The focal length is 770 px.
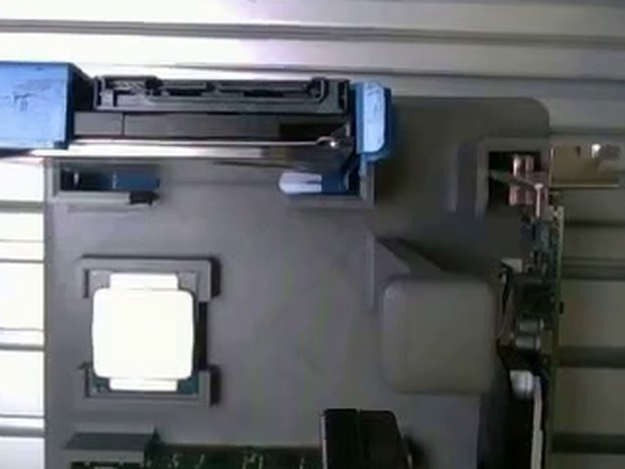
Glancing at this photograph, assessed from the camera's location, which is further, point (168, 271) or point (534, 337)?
point (168, 271)

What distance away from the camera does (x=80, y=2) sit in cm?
33.2

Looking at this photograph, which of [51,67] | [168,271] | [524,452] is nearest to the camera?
[51,67]

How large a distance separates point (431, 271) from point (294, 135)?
59 millimetres

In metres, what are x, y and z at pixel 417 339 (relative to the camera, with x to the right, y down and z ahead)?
(0.026, 0.026, 0.194)

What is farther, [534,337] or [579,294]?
[579,294]

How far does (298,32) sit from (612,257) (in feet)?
0.556

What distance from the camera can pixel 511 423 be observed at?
0.263 meters

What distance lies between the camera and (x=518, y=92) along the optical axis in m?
0.333

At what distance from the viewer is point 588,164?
209 millimetres

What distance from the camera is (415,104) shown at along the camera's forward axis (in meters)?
0.327

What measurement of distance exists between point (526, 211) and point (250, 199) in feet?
0.394

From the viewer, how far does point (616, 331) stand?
1.118 feet

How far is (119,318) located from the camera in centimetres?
31.9

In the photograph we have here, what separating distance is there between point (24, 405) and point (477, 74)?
0.250 metres

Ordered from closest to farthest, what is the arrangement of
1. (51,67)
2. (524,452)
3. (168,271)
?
(51,67) → (524,452) → (168,271)

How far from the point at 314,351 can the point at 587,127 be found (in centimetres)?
15.3

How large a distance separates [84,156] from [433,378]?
10.3 cm

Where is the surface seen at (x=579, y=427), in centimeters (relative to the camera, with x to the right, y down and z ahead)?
(11.9, 8.6, 34.4)

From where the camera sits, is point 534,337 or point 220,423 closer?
point 534,337

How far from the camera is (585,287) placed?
1.114ft

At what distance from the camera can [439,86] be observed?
0.333 metres

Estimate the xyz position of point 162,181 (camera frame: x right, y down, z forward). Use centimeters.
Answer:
(-6.4, -2.3, 32.6)
